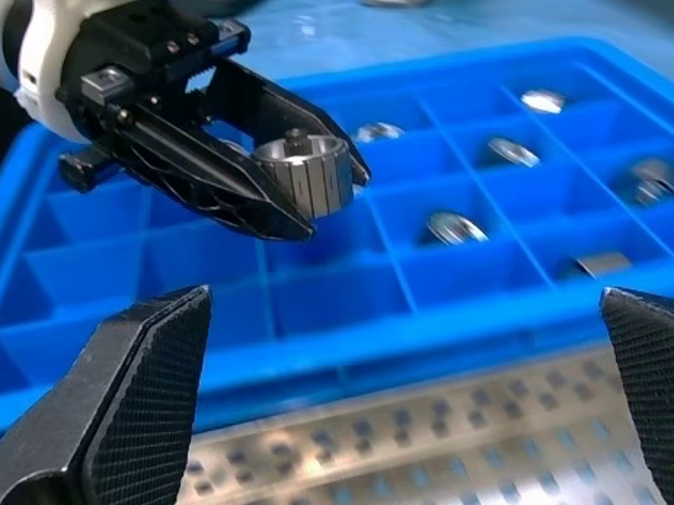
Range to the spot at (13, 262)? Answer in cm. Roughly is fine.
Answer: 26 centimeters
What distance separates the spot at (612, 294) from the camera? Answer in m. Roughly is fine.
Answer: 0.10 meters
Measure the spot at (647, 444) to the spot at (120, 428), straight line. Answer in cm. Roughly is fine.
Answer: 8 centimeters
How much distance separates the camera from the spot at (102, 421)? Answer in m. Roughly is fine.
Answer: 0.06 meters
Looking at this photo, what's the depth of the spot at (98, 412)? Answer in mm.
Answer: 63 millimeters
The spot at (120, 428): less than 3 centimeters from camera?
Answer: no
